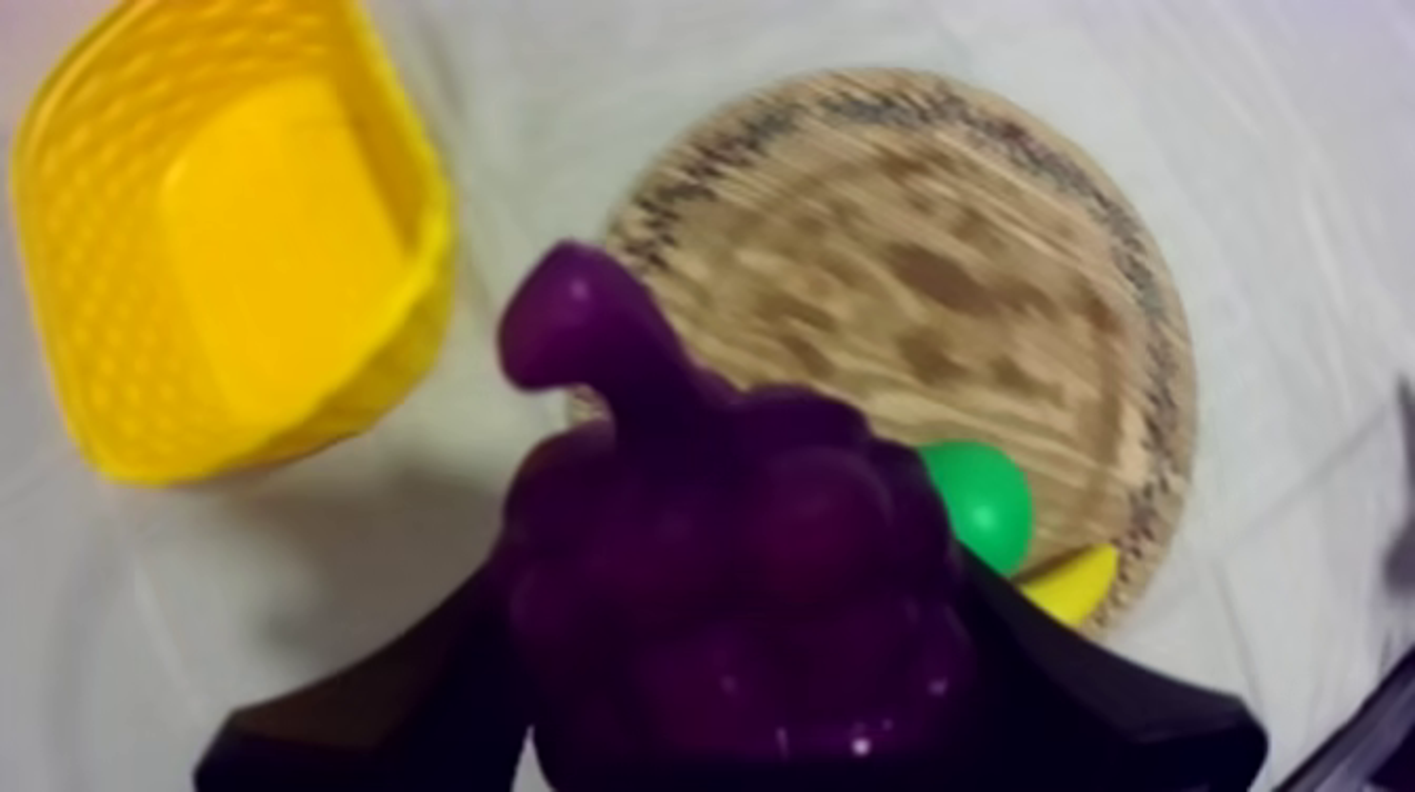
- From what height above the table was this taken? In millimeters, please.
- 380 mm
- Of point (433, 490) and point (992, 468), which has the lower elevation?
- point (433, 490)
